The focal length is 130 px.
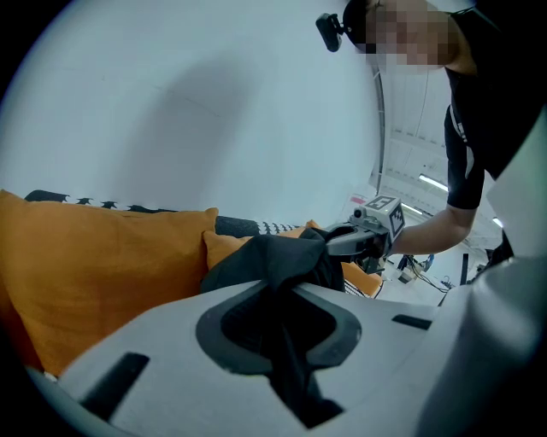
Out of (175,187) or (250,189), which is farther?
(250,189)

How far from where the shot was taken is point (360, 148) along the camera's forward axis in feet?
3.970

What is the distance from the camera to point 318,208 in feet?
3.201

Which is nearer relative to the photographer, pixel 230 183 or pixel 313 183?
pixel 230 183

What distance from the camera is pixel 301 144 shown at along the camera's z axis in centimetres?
56.5

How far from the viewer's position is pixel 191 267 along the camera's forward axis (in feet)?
0.663

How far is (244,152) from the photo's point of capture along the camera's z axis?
0.394 meters

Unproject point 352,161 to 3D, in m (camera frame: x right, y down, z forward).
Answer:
(0.814, -0.599, 1.159)

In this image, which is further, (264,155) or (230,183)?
(264,155)

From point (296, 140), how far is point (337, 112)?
48.5 cm

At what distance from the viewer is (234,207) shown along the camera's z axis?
462 millimetres

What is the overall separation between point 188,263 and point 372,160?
2.841m

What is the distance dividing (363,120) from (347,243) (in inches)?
63.91

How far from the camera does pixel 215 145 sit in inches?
12.71

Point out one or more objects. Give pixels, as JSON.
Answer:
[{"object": "fabric", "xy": [273, 256]}]

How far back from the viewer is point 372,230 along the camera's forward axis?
0.211 meters

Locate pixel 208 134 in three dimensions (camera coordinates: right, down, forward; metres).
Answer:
(-0.178, -0.233, 0.295)

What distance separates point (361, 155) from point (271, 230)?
160.1 cm
